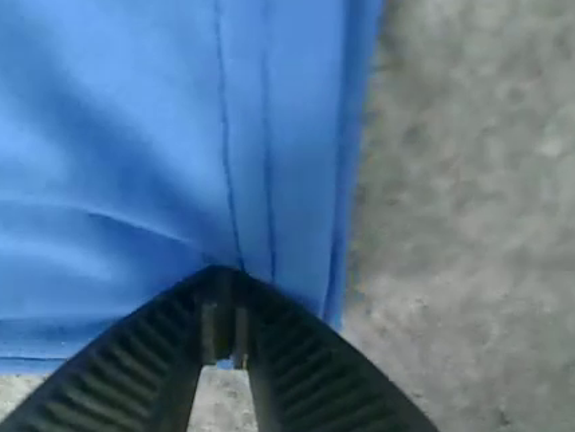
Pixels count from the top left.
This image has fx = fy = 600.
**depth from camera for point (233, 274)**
12 cm

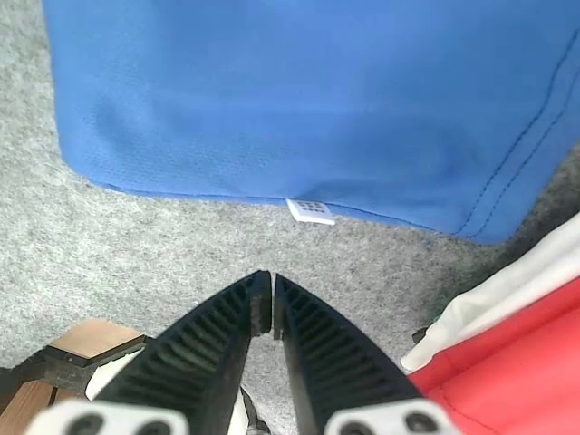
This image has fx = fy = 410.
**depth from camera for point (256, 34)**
12 cm

